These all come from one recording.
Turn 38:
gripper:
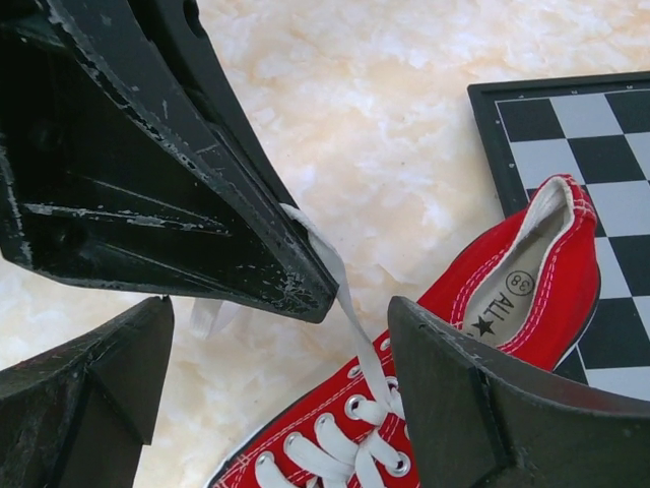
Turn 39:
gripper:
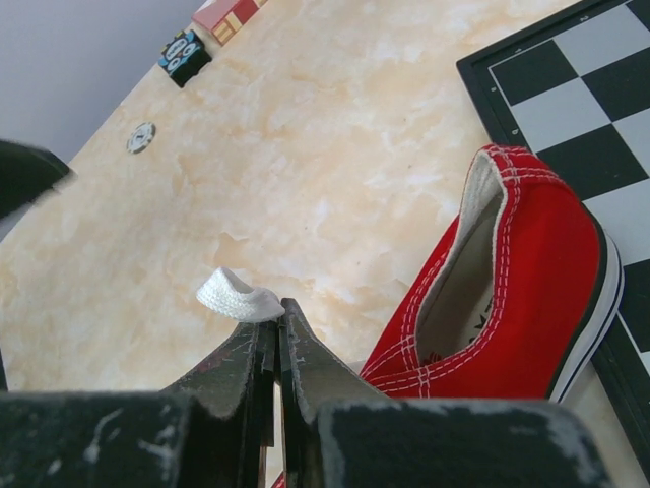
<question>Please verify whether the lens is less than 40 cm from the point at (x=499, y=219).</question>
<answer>yep</answer>
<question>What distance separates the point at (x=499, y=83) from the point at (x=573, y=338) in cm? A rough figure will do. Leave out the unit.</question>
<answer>16</answer>
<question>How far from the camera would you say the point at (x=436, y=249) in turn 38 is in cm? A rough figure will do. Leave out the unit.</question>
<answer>28</answer>
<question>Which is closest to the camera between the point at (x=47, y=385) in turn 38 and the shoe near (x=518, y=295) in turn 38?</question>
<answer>point at (x=47, y=385) in turn 38</answer>
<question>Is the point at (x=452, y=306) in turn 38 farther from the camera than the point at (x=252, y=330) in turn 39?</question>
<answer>yep</answer>
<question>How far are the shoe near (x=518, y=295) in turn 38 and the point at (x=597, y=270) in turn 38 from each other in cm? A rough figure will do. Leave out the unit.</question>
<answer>4</answer>
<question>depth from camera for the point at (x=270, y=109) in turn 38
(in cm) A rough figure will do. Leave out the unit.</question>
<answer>33</answer>
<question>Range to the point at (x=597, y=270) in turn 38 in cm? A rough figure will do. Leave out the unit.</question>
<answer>20</answer>
